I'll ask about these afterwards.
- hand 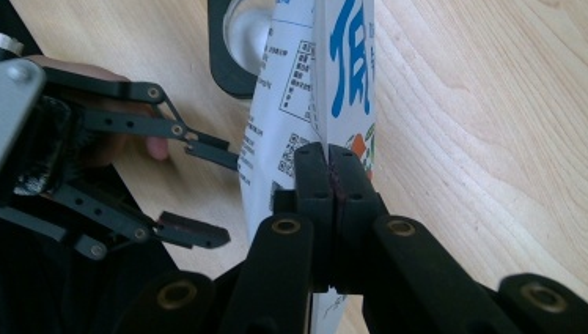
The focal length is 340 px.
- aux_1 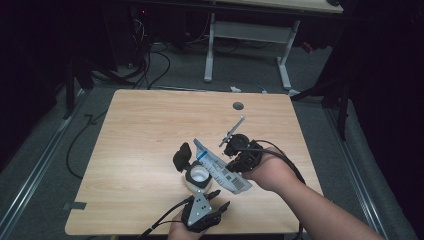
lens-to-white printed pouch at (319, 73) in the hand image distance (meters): 0.117
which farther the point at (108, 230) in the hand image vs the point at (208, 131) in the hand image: point at (208, 131) in the hand image
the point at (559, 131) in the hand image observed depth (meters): 0.265
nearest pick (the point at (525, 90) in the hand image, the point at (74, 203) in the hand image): point at (74, 203) in the hand image
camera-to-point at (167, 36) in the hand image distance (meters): 0.271
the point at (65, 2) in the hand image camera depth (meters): 0.272
